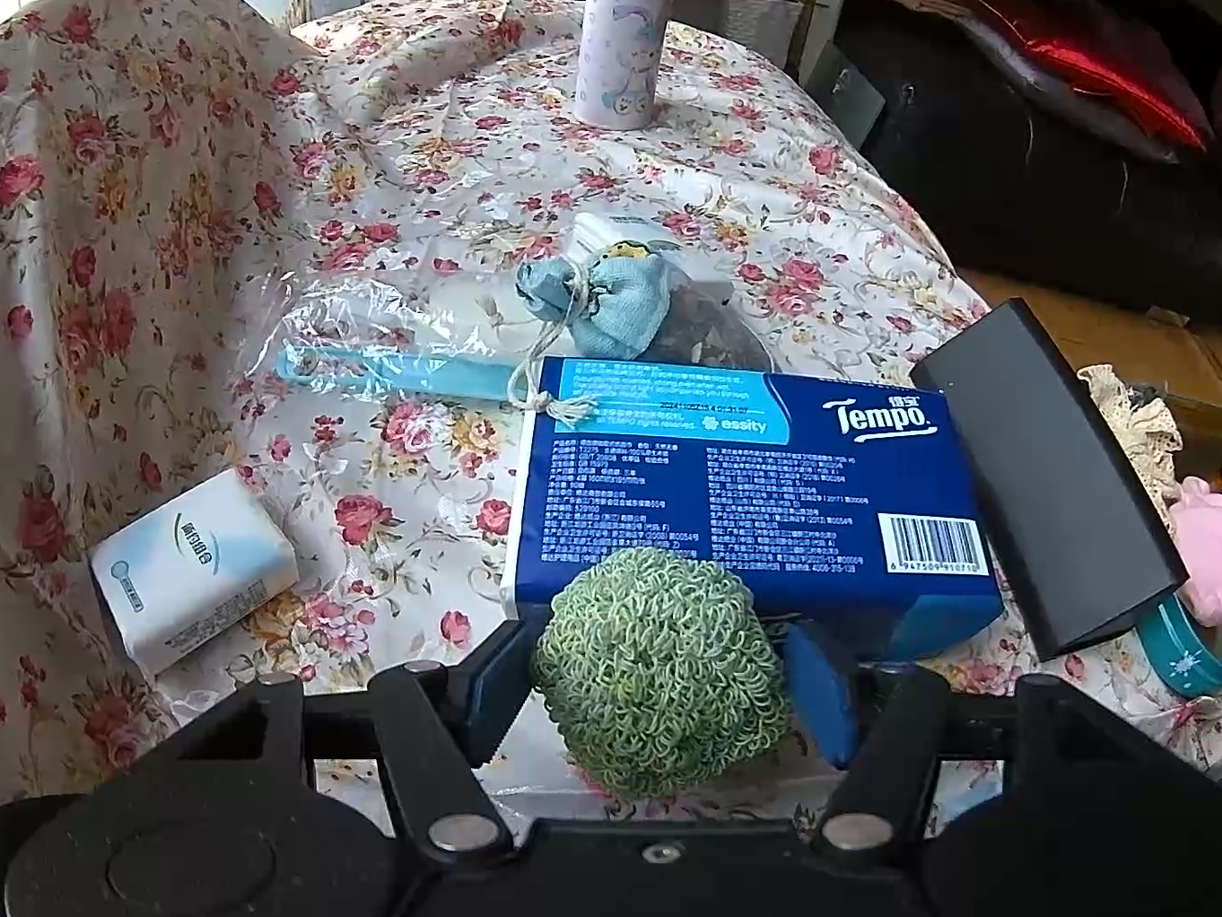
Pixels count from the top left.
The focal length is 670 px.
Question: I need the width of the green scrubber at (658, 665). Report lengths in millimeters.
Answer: 48 mm.

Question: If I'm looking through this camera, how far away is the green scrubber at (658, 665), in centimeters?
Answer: 12.9 cm.

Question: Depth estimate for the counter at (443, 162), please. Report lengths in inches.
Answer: 15.5 in.

